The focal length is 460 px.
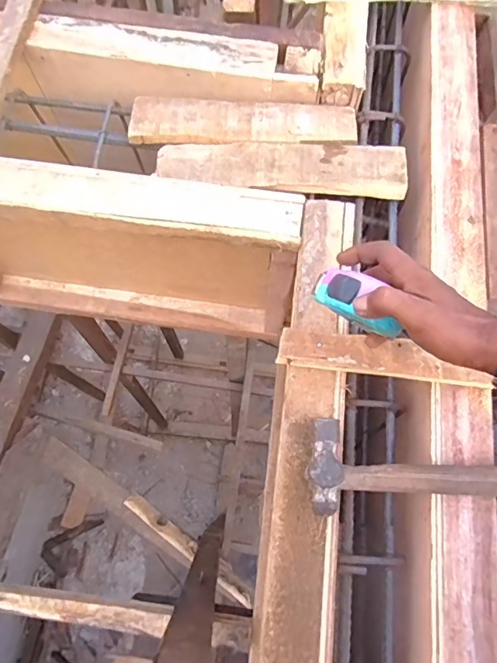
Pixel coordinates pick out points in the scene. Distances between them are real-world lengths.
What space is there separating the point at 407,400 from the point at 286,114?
442 millimetres

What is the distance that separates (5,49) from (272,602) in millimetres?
783

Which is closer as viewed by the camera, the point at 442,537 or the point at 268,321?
the point at 442,537

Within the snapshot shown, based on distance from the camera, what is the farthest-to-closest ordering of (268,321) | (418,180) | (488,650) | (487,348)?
(268,321) > (418,180) > (488,650) > (487,348)

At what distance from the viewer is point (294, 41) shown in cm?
67.5

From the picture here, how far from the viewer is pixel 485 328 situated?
0.347 metres

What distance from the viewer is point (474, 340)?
343 millimetres

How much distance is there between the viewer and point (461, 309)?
356 mm

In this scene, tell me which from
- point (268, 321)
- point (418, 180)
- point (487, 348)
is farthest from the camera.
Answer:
point (268, 321)

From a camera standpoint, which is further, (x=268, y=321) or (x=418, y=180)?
(x=268, y=321)

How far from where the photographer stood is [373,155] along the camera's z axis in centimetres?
63.0

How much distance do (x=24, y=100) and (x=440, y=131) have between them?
630 millimetres

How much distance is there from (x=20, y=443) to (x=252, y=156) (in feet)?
5.046

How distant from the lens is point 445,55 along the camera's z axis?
2.203ft

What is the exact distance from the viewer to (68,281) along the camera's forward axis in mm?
927

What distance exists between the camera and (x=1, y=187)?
60.6 centimetres

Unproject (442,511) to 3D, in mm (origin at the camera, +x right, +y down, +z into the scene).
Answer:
(202, 187, 471)

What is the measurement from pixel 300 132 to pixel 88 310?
548mm

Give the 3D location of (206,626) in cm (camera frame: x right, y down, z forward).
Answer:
(-5.4, 38.0, 58.9)

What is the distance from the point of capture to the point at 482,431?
49.6 centimetres

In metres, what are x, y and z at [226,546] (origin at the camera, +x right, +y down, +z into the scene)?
(-0.082, 0.803, 1.707)

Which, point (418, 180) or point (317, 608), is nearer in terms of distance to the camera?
point (317, 608)

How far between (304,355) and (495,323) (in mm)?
209
